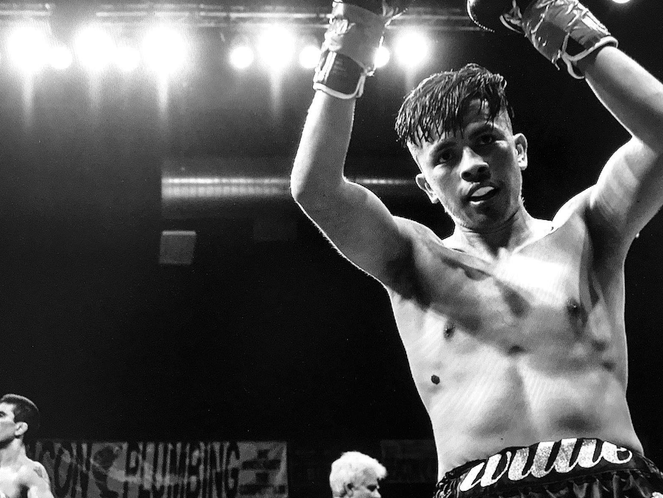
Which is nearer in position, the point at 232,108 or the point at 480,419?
the point at 480,419

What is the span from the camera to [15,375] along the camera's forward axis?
17.4ft

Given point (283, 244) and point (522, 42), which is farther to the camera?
point (283, 244)

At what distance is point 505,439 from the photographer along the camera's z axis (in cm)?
107

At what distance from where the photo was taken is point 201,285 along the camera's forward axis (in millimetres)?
5308

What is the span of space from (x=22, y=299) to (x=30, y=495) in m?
1.84

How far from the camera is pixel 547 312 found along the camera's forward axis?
1135 millimetres

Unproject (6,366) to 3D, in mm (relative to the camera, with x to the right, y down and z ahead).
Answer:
(-2248, 814, 5321)

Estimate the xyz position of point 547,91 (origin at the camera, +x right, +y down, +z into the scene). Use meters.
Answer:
(1.11, -0.81, 3.93)

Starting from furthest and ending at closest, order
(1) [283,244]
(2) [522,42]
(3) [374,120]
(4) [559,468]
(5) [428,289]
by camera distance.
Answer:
(1) [283,244] → (3) [374,120] → (2) [522,42] → (5) [428,289] → (4) [559,468]

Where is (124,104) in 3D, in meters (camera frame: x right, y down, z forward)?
(-1.20, -0.84, 4.45)

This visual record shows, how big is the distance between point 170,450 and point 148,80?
241 cm

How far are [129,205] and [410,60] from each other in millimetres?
2131

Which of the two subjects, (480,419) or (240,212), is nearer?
(480,419)

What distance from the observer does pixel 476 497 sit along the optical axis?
103 centimetres

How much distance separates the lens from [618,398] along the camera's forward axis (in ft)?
3.60

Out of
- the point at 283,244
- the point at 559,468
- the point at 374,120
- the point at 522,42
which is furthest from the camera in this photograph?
the point at 283,244

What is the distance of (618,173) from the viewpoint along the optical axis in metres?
1.17

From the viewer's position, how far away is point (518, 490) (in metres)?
1.02

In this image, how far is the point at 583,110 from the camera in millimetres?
4032

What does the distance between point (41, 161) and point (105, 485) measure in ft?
6.89

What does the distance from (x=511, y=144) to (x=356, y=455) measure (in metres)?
2.43

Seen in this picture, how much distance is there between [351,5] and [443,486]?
28.2 inches
